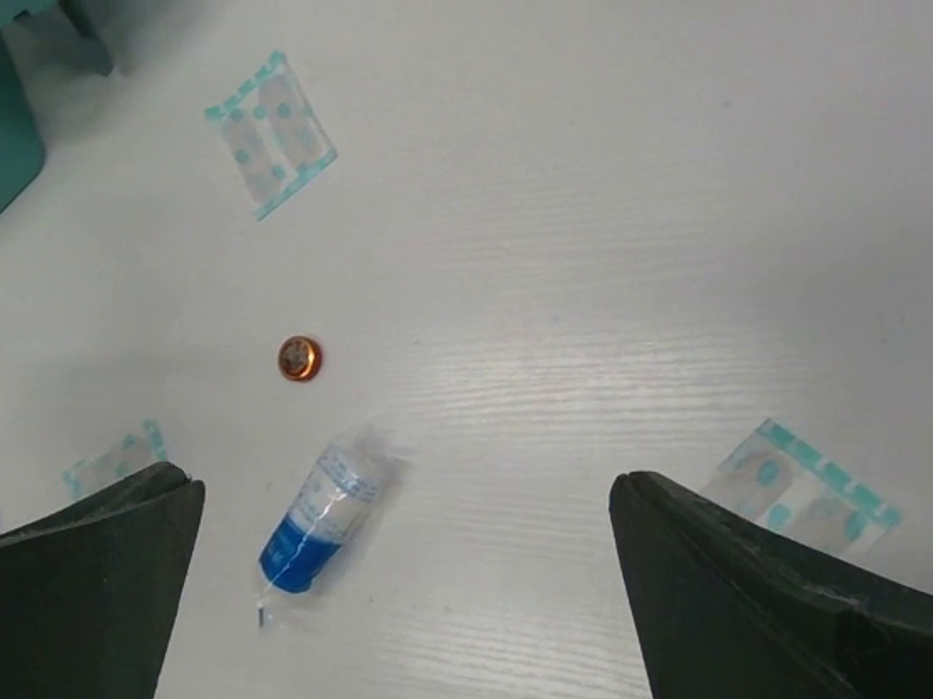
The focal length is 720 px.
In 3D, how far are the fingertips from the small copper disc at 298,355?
~27.3 cm
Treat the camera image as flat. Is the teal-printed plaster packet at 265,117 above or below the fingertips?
Above
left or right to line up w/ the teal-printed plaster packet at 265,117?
Left
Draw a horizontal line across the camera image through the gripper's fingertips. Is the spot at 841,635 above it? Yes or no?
No
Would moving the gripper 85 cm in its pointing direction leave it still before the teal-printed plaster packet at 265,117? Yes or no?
No
